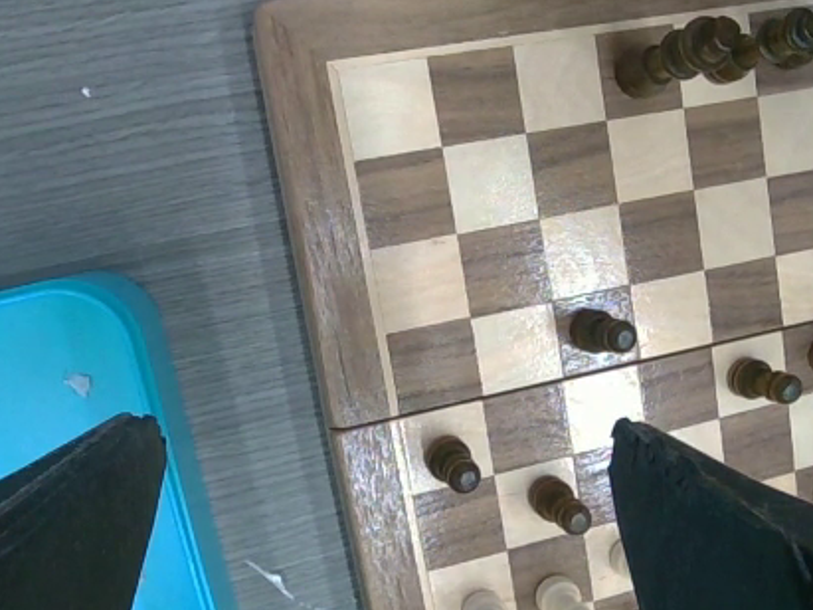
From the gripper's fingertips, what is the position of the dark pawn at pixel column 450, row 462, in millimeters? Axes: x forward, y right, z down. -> (114, 20, 24)
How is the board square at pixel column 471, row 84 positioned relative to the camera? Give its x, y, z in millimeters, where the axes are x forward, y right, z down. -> (262, 24, -85)
